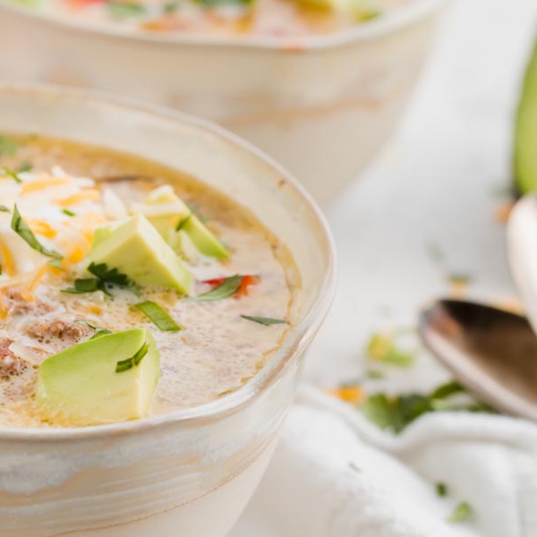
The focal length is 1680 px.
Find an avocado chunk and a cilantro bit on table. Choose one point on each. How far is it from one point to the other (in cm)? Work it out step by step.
Avocado chunk: at (100, 379), depth ≈ 30.8 cm
Cilantro bit on table: at (415, 406), depth ≈ 45.1 cm
Offset in the image plane ≈ 8.3 cm
Depth offset = 45.1 − 30.8 = 14.3 cm
Distance = √(offset in the image plane² + depth offset²) = √(8.3² + 14.3²) = 16.5 cm
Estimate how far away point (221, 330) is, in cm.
34.0
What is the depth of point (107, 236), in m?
0.349
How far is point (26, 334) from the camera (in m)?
0.329
